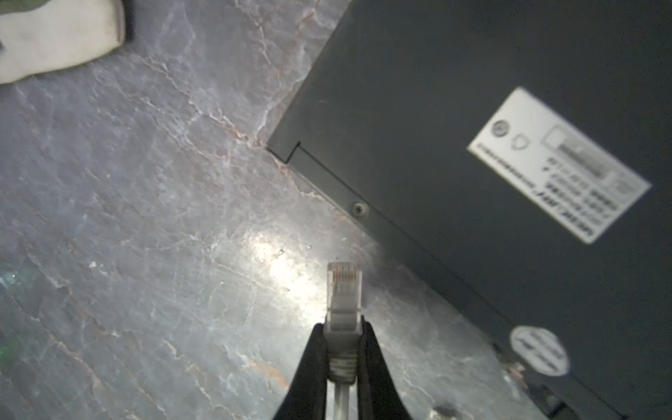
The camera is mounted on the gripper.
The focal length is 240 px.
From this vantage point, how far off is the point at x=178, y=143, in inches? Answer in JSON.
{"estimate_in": 5.0}
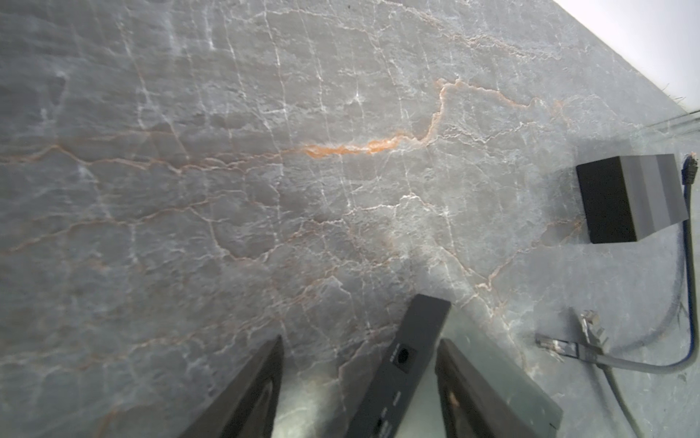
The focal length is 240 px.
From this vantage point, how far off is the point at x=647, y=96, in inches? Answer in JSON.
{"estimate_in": 12.9}
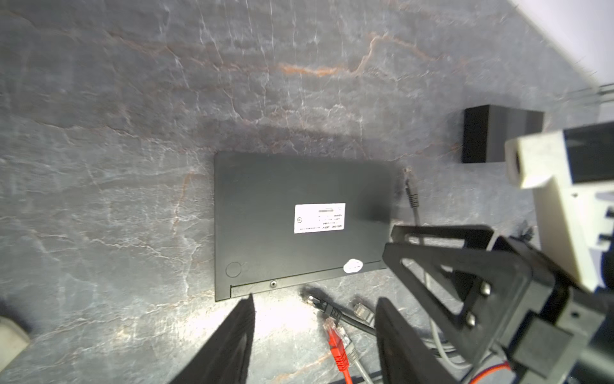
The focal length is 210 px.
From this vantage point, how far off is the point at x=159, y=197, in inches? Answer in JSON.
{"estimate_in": 6.1}
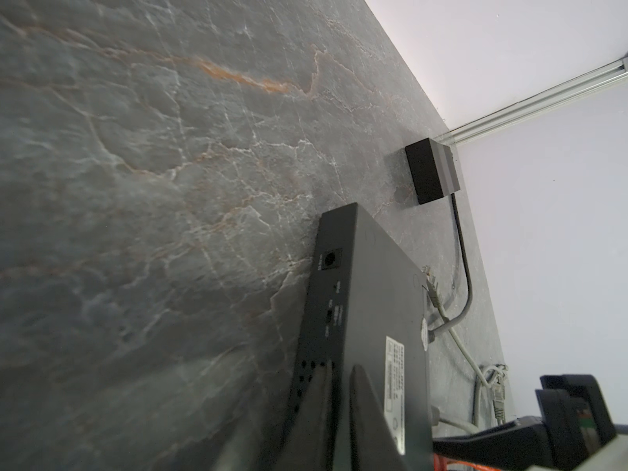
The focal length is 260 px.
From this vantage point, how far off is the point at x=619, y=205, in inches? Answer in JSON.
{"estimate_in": 20.6}
